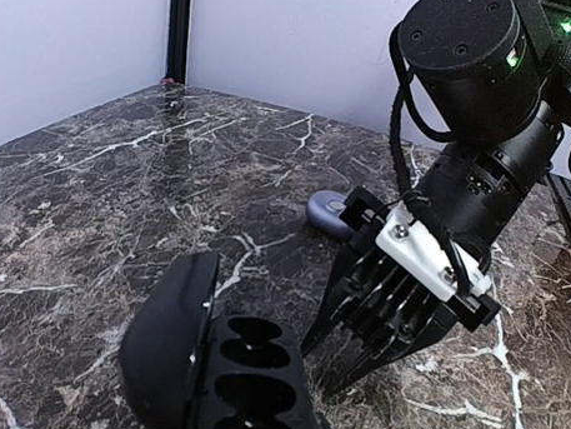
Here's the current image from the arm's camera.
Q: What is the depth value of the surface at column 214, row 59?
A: 80.6 cm
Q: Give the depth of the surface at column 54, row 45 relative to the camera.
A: 52.5 cm
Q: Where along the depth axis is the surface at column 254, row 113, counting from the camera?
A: 67.0 cm
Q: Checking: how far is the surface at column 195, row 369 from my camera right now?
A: 7.0 cm
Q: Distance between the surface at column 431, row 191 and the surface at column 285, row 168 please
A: 30.1 cm
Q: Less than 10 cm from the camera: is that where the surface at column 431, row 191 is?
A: no
